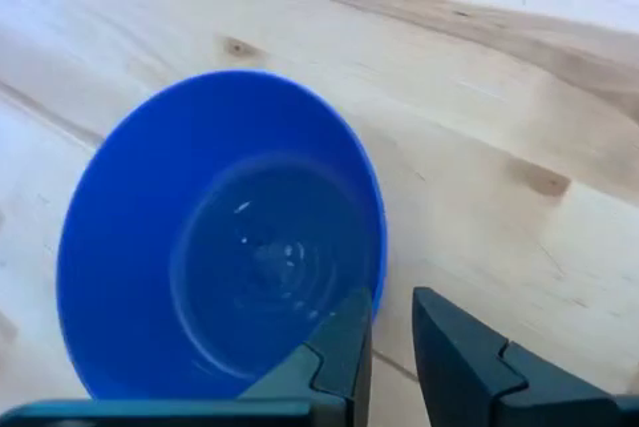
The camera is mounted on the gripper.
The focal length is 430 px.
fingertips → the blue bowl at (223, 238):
89 mm
